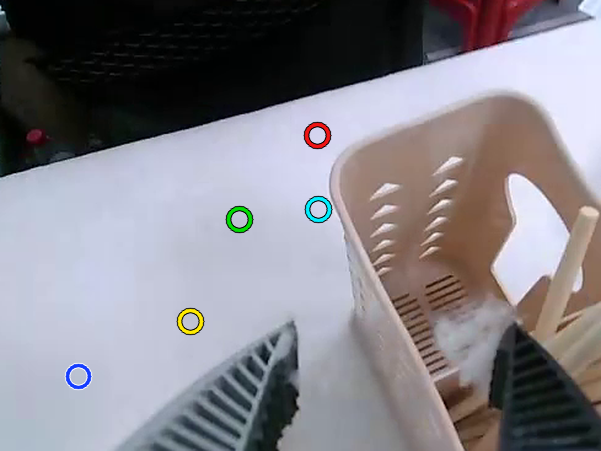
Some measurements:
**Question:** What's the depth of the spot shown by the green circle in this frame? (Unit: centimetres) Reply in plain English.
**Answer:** The spot shown by the green circle has a depth from the camera of 35.6 centimetres.

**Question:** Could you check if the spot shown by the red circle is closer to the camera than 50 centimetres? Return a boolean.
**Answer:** true

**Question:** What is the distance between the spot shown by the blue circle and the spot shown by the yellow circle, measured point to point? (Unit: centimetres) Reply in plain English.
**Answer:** The distance of the spot shown by the blue circle from the spot shown by the yellow circle is about 7.0 centimetres.

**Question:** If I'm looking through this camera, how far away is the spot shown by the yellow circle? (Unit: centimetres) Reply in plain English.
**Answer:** Looking through the camera, the spot shown by the yellow circle is about 33.0 centimetres away.

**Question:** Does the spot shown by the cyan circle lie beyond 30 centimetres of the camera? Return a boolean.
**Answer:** true

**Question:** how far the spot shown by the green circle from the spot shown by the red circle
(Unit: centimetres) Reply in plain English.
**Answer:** distance from the spot shown by the green circle to the spot shown by the red circle is roughly 8.0 centimetres

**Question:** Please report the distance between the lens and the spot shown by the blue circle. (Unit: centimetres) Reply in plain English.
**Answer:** The spot shown by the blue circle is at a depth of 32.6 centimetres.

